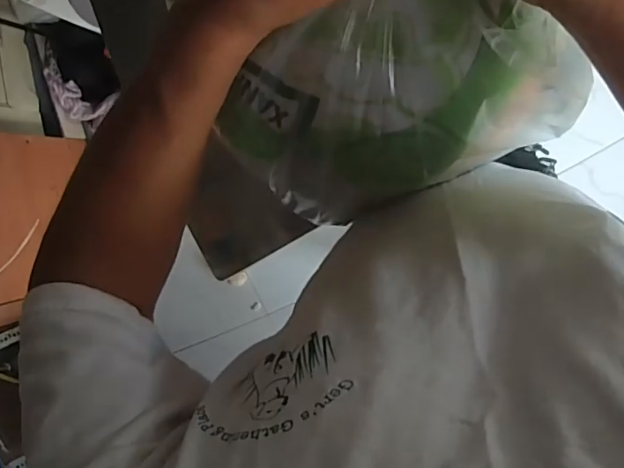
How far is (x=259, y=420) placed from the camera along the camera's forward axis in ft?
0.769

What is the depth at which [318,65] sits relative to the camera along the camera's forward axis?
32.1cm

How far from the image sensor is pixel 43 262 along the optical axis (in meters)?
0.338

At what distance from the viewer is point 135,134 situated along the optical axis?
0.316 metres

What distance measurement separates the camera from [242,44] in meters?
0.304

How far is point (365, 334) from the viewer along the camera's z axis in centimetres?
26.4

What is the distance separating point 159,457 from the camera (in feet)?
0.805

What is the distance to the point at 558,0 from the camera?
0.249 meters

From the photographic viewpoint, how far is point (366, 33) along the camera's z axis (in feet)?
1.005
